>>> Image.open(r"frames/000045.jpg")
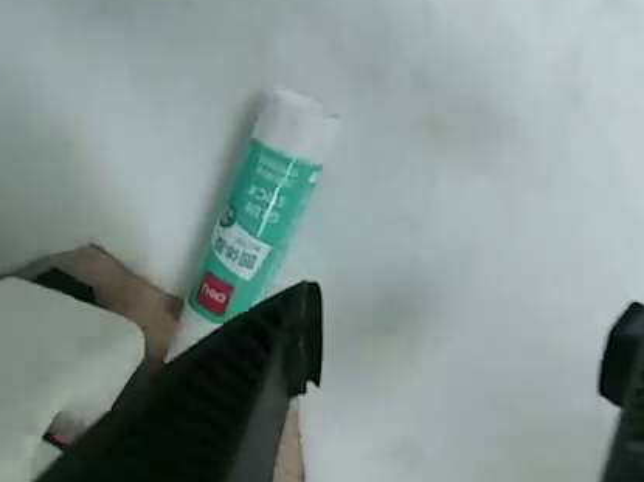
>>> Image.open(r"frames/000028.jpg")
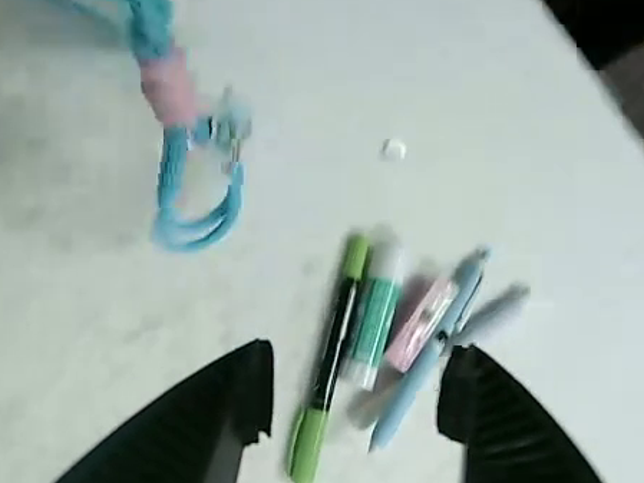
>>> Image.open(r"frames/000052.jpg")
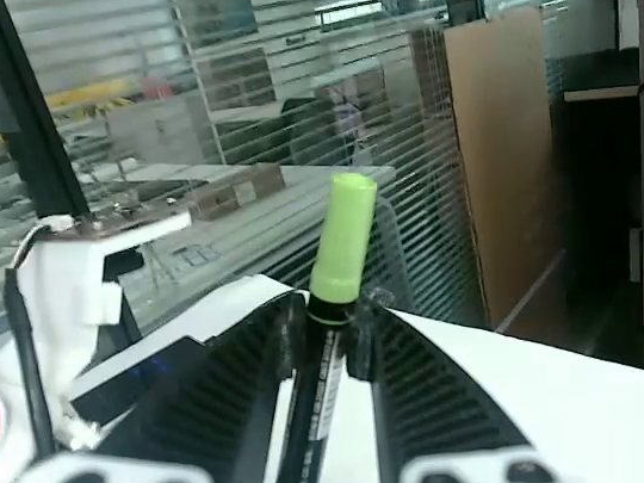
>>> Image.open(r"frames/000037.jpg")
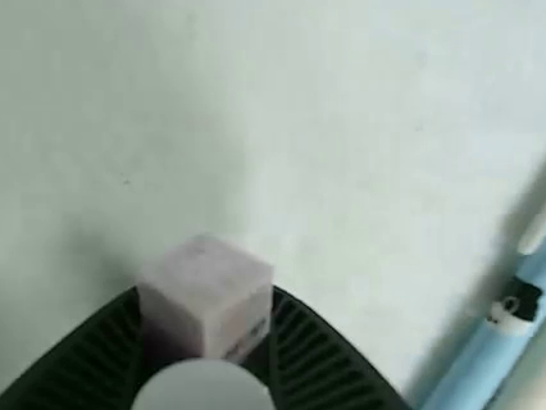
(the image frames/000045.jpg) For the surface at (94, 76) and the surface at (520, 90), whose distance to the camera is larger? surface at (94, 76)
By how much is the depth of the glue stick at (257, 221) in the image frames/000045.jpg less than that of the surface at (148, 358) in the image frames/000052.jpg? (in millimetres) 400
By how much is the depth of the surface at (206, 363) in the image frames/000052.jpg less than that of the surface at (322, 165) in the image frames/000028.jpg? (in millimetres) 262
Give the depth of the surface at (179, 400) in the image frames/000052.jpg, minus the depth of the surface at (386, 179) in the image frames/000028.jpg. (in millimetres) -287
